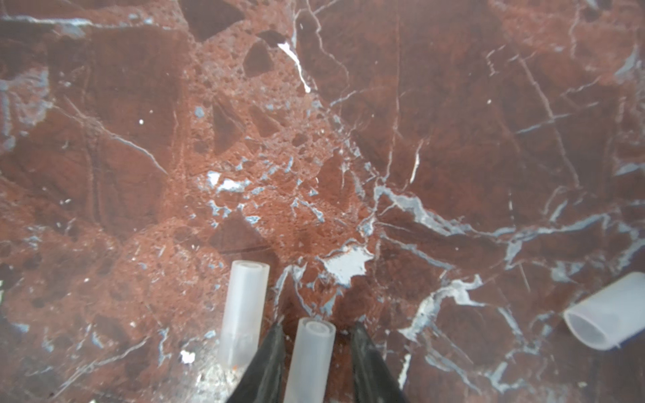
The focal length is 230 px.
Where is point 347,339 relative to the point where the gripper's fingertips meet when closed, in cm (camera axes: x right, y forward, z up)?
(1.4, 0.4, -0.5)

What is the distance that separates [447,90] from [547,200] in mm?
67

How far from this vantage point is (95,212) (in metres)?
0.102

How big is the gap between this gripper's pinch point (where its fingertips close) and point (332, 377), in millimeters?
21

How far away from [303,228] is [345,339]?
0.159 feet

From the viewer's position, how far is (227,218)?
0.103 metres

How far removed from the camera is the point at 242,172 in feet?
0.342

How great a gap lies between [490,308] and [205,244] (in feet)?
0.428

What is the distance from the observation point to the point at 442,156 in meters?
0.107

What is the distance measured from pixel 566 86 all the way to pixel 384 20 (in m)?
0.094

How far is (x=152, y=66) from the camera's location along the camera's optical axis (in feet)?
0.354

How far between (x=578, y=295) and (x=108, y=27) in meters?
0.249

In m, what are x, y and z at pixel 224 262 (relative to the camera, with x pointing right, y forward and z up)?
(-0.040, 0.101, -0.025)

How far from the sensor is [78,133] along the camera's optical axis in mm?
105

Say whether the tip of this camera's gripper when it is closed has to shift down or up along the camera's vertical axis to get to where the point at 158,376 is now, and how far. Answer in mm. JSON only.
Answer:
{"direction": "down", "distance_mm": 18}

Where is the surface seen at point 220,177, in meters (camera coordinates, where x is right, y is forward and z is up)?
(-0.043, 0.104, 0.011)

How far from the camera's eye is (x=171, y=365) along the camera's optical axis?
97 mm

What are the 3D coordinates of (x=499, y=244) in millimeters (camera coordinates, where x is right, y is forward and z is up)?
(84, 104, -18)

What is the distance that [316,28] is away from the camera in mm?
111

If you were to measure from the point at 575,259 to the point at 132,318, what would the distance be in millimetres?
200

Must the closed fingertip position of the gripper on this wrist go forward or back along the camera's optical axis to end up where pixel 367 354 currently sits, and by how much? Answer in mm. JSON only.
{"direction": "back", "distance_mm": 21}

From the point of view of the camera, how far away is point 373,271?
10.2 cm
